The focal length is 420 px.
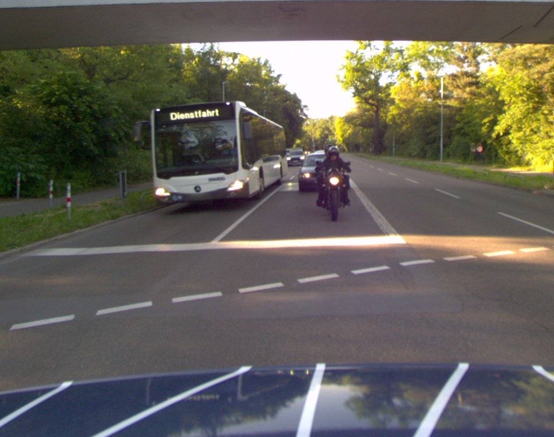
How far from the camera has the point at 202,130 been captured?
1136 cm

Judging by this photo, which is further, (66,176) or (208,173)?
(66,176)

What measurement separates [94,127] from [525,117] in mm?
24092

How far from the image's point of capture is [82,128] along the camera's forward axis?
17.5 meters

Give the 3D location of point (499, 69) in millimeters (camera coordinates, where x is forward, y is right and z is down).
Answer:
(28383, 16506, -10914)

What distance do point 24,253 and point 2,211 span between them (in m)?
6.57

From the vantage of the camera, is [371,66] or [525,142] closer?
[525,142]

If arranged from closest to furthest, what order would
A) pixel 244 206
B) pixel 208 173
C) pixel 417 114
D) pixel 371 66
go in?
pixel 208 173, pixel 244 206, pixel 417 114, pixel 371 66

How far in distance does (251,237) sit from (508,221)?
574 centimetres

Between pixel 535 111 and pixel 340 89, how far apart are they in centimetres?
5289

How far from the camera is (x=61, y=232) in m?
9.51

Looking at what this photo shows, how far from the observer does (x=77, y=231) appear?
9883mm

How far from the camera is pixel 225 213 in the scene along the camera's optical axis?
39.5 feet

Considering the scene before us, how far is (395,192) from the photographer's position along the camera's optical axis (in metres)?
15.2

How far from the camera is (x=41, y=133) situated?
16.5 m

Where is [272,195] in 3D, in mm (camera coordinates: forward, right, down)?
(15973, -83, -928)

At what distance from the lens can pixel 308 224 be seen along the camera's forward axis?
9458 millimetres

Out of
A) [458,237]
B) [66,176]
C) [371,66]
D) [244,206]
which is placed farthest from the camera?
[371,66]

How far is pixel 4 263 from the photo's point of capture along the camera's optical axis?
7.72 m

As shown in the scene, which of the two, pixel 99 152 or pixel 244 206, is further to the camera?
pixel 99 152

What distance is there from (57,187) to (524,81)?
964 inches

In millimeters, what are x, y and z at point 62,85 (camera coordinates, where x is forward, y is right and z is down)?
(18288, -8963, -5722)

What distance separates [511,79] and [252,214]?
2245 cm
